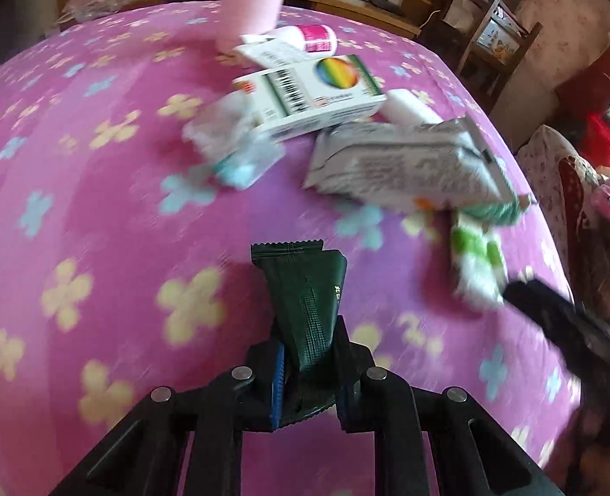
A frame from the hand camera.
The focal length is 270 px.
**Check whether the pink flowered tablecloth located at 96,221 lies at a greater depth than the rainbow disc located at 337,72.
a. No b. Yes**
a

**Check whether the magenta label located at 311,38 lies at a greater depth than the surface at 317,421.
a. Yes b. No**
a

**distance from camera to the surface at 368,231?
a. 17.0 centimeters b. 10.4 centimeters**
a

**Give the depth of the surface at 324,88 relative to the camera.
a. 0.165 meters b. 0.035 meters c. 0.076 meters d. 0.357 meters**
a

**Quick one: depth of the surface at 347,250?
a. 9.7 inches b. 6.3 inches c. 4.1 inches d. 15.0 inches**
b

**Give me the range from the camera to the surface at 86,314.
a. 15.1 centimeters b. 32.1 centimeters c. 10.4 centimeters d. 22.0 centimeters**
c

